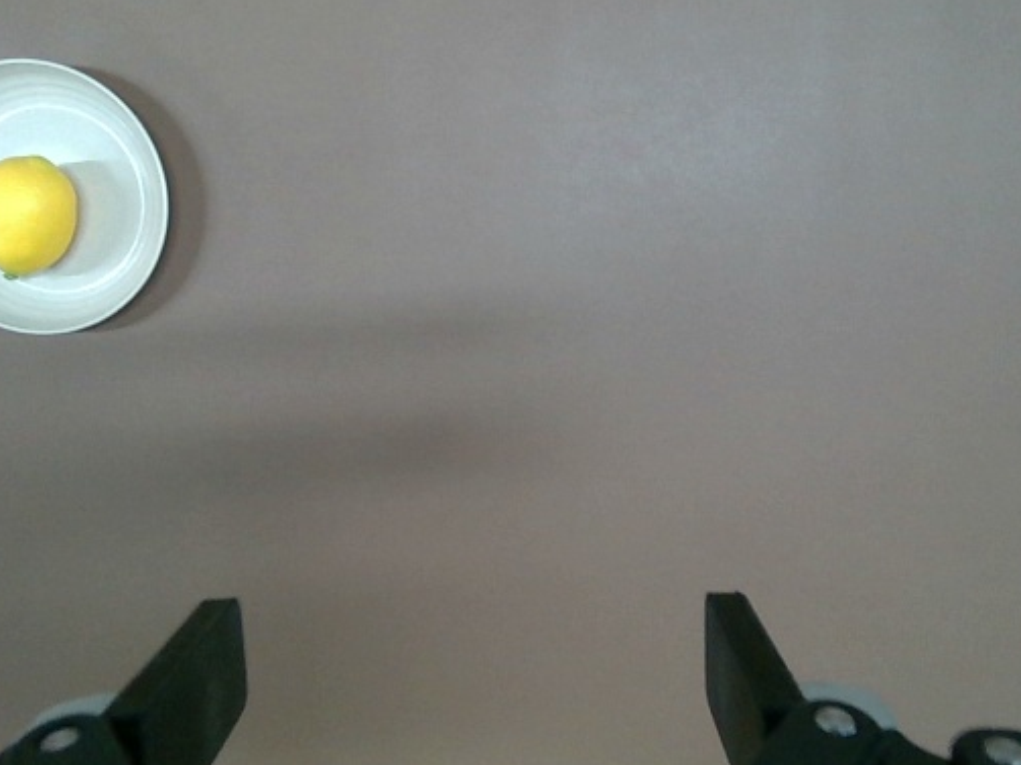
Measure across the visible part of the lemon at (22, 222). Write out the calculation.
True size ≈ 8.2 cm
Edge pixels: (22, 157), (22, 274)
Size in pixels = 274 - 157 = 117 px
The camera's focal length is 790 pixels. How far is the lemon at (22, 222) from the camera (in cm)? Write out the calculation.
Distance = focal length × true size / size in pixels = 790 × 8.2 / 117 = 55.4 cm
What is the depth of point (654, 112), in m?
0.570
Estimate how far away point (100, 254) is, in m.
0.580
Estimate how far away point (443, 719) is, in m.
0.628
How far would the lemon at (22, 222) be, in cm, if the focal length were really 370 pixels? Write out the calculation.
Distance = focal length × true size / size in pixels = 370 × 8.2 / 117 = 25.9 cm
